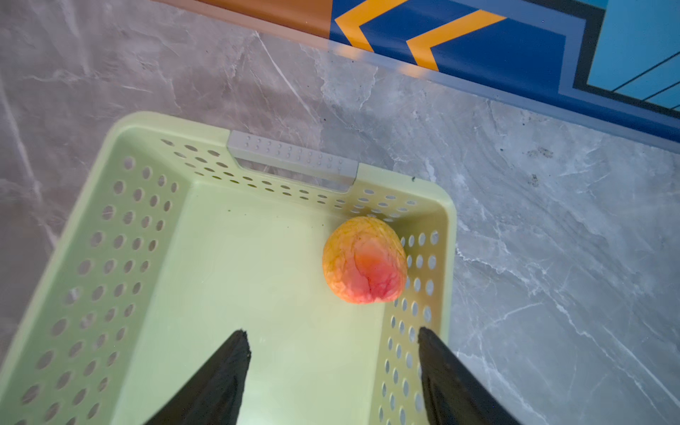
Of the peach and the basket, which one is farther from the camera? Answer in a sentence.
As for the basket and the peach, the farther away is the basket.
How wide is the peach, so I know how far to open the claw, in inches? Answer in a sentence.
To fit around the peach, the fingers should spread 2.3 inches.
